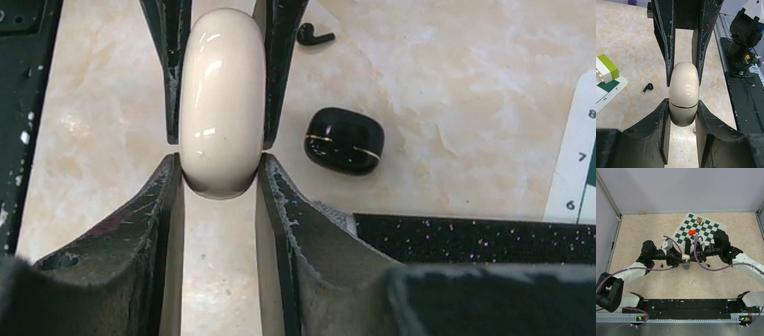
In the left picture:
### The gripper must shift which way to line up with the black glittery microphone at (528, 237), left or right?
Right

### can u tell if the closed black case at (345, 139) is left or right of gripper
Right

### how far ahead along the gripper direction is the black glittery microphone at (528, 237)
0.042 m

